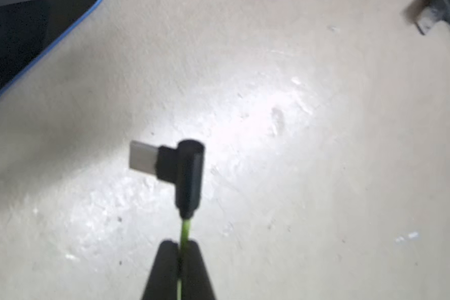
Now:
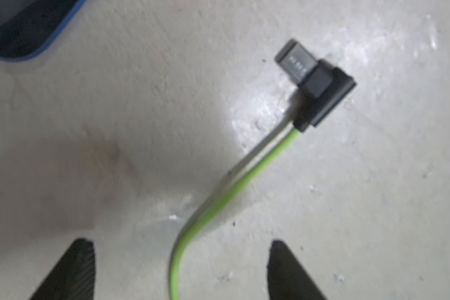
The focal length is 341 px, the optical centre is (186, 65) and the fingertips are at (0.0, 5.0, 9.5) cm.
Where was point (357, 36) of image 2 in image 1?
[221, 121]
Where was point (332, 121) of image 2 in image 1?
[203, 182]
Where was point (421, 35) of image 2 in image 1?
[266, 124]
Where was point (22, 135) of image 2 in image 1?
out of view
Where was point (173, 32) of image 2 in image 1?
[84, 107]
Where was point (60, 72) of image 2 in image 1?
out of view
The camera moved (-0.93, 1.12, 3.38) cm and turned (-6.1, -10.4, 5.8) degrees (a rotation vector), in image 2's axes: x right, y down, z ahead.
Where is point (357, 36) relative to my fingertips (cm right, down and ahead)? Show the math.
Match in image 1: (221, 121)
Lens distortion: small
With the camera's turn undone = (221, 121) rotated by (6.1, 10.4, -5.8) degrees = (288, 78)
Parallax in x = 288 - 357 = -69 px
Pixels from centre = 288 - 186 = 102 px
Depth = (focal length * move right - pixels from centre * move ahead) / parallax = (341 * (-0.93) - 102 * 3.38) / (-69) = (-317.13 - 344.76) / (-69) = -661.89 / (-69) = 9.6 cm
Right of the camera = (x - centre x) * depth / focal length = (357 - 186) * 9.6 / 341 = 4.8 cm
Down from the camera = (y - centre y) * depth / focal length = (36 - 65) * 9.6 / 341 = -0.8 cm
Offset = (right, down, depth) - fingertips = (4.8, -0.8, 9.6) - (0.0, 5.0, 9.5) = (4.8, -5.8, 0.1) cm
Between the fingers? no
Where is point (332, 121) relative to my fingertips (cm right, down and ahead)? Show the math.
Match in image 1: (203, 182)
Lens distortion: small
With the camera's turn undone = (203, 182) rotated by (6.1, 10.4, -5.8) degrees = (275, 140)
Parallax in x = 275 - 332 = -57 px
Pixels from centre = 275 - 186 = 89 px
Depth = (focal length * move right - pixels from centre * move ahead) / parallax = (341 * (-0.93) - 89 * 3.38) / (-57) = (-317.13 - 300.82) / (-57) = -617.95 / (-57) = 10.8 cm
Right of the camera ≈ 4.6 cm
Down from the camera ≈ 1.6 cm
Offset = (right, down, depth) - fingertips = (4.6, 1.6, 10.8) - (0.0, 5.0, 9.5) = (4.6, -3.4, 1.3) cm
Between the fingers? no
